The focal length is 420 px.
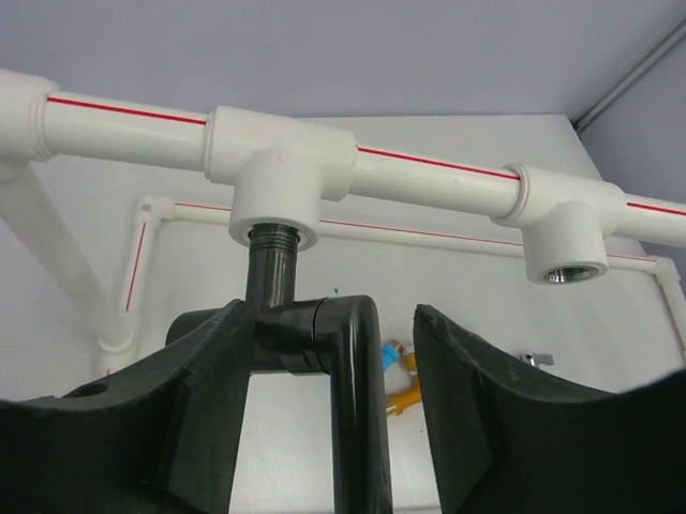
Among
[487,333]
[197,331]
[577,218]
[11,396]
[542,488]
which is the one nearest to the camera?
[542,488]

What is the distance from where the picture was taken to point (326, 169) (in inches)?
7.30

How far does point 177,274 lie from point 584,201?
474 millimetres

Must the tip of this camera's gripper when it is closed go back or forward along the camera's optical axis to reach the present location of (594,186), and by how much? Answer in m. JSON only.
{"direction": "forward", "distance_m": 0.068}

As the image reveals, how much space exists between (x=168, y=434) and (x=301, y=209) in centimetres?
11.1

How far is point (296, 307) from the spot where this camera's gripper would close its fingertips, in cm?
1.4

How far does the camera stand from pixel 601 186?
0.721ft

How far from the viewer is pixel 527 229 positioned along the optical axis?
0.215 m

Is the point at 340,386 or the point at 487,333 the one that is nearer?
the point at 340,386

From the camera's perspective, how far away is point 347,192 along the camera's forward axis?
197 mm

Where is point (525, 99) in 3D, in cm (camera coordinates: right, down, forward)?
(36.4, -32.2, 83.8)

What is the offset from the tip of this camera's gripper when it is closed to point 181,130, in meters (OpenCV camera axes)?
(-0.063, -0.071, 0.023)

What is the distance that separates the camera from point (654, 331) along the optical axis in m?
0.718

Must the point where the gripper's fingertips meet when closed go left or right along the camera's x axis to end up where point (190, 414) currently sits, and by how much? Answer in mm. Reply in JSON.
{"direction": "left", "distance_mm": 27}

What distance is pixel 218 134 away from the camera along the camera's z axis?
172 mm

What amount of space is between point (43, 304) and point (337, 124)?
19.95 inches

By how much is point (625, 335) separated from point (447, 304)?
1.079 feet

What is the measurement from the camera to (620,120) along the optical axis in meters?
0.883

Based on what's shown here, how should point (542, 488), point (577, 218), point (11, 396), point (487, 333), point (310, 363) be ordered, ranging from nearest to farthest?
point (542, 488)
point (310, 363)
point (577, 218)
point (11, 396)
point (487, 333)

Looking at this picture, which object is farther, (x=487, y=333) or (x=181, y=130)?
(x=487, y=333)

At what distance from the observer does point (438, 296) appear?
2.075ft

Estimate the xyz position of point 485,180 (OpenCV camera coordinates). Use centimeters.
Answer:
(7.0, -3.9, 20.9)

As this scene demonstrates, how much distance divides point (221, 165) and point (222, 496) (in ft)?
0.398

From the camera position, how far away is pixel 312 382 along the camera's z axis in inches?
20.73

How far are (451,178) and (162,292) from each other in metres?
0.434

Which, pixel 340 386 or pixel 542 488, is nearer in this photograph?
pixel 542 488

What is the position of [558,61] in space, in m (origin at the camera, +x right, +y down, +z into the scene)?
(0.392, -0.361, 0.760)
